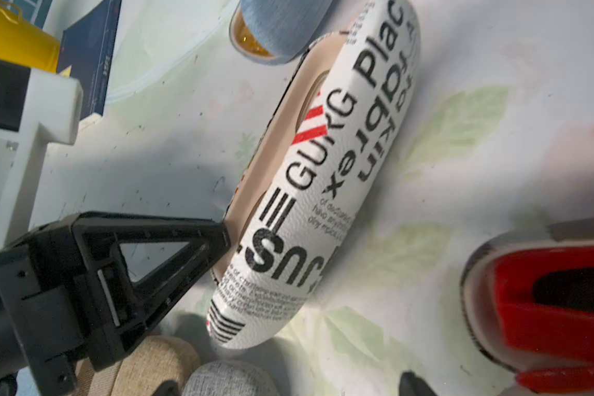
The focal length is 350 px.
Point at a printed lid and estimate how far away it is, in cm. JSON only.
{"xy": [331, 172], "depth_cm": 14.2}
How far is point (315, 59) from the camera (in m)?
0.186
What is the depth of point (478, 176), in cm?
16.9
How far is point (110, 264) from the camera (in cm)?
17.4
